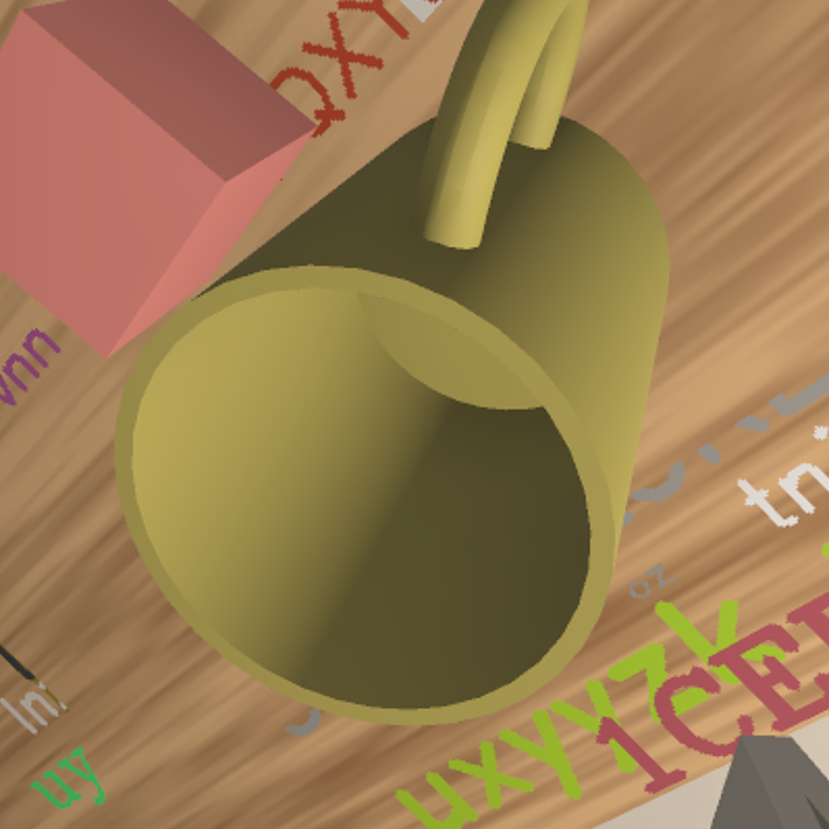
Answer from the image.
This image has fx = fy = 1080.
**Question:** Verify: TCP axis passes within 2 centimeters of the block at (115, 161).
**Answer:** No.

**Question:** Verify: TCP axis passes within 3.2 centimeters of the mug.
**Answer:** No.

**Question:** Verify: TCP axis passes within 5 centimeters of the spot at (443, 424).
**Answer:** No.

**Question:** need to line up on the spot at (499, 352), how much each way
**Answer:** 3.4 centimeters to the right / 2.3 centimeters up.

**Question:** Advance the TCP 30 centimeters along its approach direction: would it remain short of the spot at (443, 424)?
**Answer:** No.

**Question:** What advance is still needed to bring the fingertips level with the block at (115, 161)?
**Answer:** 12.7 centimeters.

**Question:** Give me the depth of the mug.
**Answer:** 23.2 centimeters.

